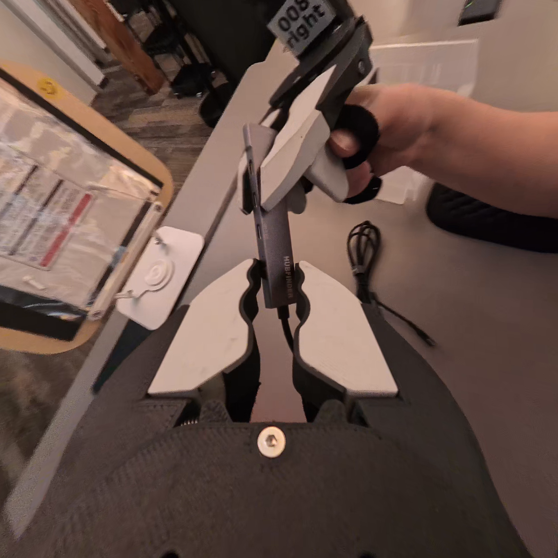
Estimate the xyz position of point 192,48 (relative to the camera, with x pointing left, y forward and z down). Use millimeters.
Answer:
(880, 2383, -2347)

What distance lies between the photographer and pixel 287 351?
37.6cm

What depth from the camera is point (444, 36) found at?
0.472m

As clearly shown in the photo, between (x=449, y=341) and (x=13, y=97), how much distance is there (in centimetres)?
62.0

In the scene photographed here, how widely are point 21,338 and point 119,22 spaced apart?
10.166 feet

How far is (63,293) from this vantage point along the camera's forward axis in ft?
1.108

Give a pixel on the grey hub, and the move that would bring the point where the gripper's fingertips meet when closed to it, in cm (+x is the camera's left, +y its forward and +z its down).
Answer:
(273,257), offset (0.3, -1.1, -0.3)

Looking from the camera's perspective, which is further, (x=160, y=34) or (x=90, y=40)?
(x=90, y=40)

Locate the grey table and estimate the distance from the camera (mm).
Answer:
(453, 347), 303 mm

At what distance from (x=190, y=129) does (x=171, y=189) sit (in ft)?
6.719

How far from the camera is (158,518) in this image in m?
0.040

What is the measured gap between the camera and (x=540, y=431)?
252 millimetres

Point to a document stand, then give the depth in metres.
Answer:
(158, 276), 0.520 metres

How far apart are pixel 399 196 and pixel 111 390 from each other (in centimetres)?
42.2

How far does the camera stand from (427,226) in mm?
363

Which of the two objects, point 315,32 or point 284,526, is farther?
point 315,32

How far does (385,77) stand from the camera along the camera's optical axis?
0.406 metres

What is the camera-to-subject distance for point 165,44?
175.6 centimetres

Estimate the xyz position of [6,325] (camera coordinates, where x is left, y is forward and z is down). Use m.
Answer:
(0.357, 0.306, 0.061)

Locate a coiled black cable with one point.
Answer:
(361, 257)

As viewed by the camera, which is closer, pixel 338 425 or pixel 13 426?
pixel 338 425
